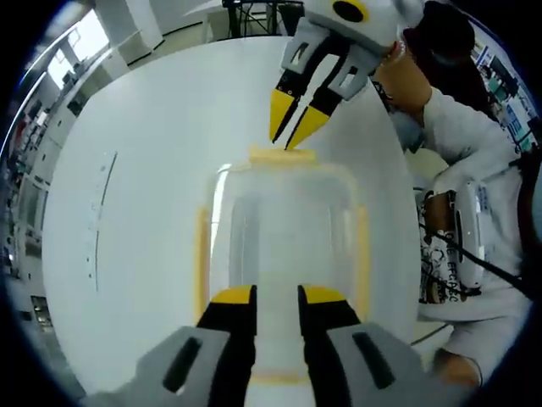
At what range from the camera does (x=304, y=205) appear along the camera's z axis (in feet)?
0.726

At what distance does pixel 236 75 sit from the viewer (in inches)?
12.06

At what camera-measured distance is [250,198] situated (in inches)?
8.86

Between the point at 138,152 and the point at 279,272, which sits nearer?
the point at 279,272

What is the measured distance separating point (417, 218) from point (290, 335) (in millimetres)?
246

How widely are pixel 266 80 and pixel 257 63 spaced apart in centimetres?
8.5

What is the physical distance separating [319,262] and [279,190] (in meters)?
0.102

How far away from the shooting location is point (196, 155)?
24.7 centimetres

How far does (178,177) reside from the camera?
237mm

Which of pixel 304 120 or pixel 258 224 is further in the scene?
pixel 258 224

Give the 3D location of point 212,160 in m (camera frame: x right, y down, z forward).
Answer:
(-0.090, -0.060, 0.243)

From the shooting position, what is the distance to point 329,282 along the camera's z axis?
0.635 feet

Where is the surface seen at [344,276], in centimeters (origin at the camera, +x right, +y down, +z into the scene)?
(8.5, 9.1, 19.4)

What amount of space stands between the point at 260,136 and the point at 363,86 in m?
0.167

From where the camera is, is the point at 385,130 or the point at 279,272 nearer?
the point at 279,272

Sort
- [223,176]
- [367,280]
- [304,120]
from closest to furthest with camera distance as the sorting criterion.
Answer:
1. [304,120]
2. [367,280]
3. [223,176]

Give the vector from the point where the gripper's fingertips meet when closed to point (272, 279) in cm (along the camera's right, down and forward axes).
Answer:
(0.0, 3.9, 7.2)

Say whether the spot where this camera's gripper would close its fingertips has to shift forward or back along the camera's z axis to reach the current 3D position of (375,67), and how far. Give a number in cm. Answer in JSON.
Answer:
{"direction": "back", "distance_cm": 2.0}

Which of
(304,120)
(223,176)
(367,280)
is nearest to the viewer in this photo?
(304,120)

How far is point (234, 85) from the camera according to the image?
29.4 centimetres

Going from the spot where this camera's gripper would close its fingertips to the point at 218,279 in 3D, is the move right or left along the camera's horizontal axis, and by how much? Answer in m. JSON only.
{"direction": "left", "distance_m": 0.067}

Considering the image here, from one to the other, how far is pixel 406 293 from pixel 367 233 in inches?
4.61

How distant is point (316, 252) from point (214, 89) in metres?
0.344

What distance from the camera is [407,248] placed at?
0.199 metres

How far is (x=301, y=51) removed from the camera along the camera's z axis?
11.5 cm

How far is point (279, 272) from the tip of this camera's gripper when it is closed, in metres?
0.081

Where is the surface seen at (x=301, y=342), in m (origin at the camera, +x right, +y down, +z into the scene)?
(0.033, 0.173, 0.171)
